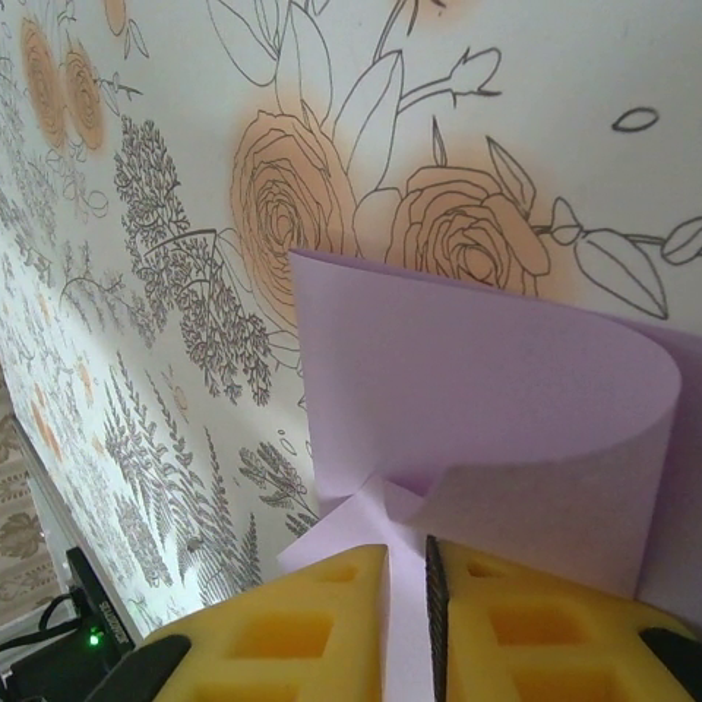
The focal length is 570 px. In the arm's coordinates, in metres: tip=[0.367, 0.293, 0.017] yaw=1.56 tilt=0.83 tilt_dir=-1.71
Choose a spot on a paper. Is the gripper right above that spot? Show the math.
Paper: pixel (519, 410)
Spot straight below the gripper: (426, 559)
Error right in the picture ≈ 0.017 m
Error up in the picture ≈ 0.032 m
Picture right, in the arm's axes = (cos(yaw), sin(yaw)) = (cos(1.56), sin(1.56)) = (0.011, 1.000)
Picture up, in the arm's axes = (-sin(yaw), cos(yaw)) = (-1.000, 0.011)
Move = error right · picture right + error up · picture up = 0.017 · (0.011, 1.000) + 0.032 · (-1.000, 0.011) = (-0.032, 0.017) m
Goal = tip + move = (0.367, 0.293) + (-0.032, 0.017) = (0.335, 0.310) m
Distance to move = √((-0.032)² + 0.017²) = 0.036 m
Lined up (within 0.02 m)? 0.036 ≥ 0.02, so no
